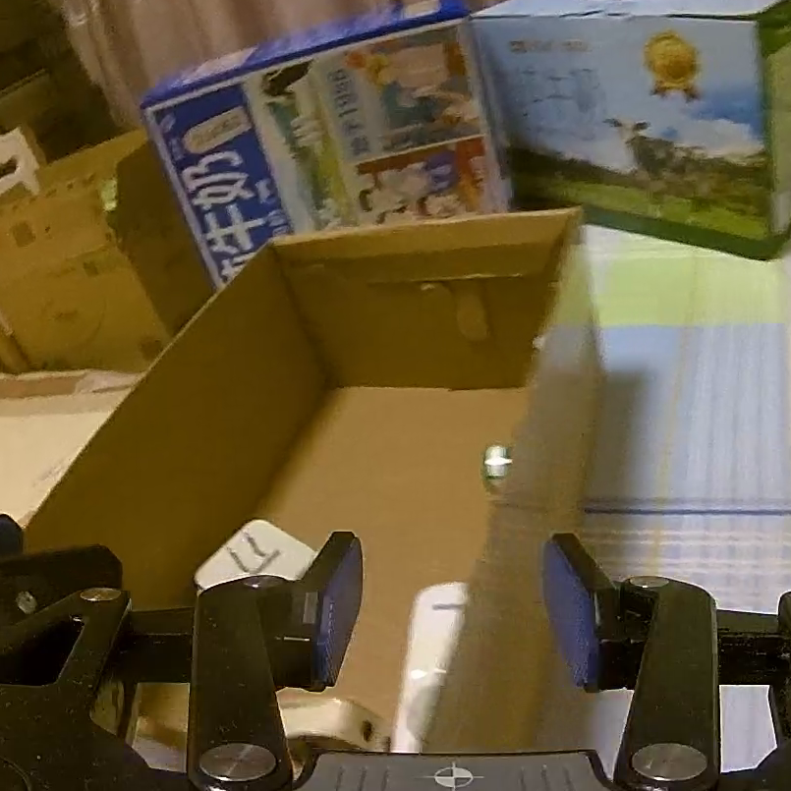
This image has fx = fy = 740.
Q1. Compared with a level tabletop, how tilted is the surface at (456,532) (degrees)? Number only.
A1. 1

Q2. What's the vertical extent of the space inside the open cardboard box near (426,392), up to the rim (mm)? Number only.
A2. 124

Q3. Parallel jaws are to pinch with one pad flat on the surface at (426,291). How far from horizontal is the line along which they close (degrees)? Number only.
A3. 0

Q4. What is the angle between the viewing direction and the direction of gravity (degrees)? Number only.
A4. 54

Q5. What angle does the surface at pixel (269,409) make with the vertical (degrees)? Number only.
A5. 1

